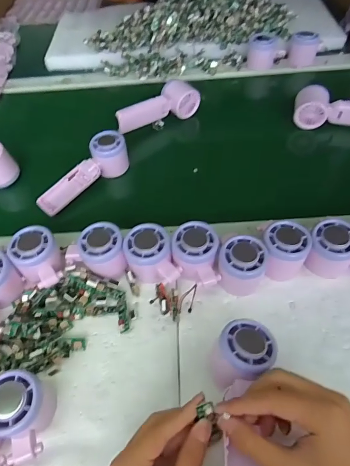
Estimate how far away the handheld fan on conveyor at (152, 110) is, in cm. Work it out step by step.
Edge pixels: (115, 115), (200, 95)
True span ≈ 16.1 cm
Span in the image = √((200 − 115)² + (115 − 95)²) = 87 px
Focal length ≈ 350 px
Depth = focal length × true span ÷ span in the image = 350 × 16.1 ÷ 87 = 64.8 cm
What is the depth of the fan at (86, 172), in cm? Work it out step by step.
Edge pixels: (48, 215), (124, 139)
True span ≈ 17.8 cm
Span in the image = √((124 − 48)² + (215 − 139)²) = 107 px
Depth = focal length × true span ÷ span in the image = 350 × 17.8 ÷ 107 = 58.2 cm
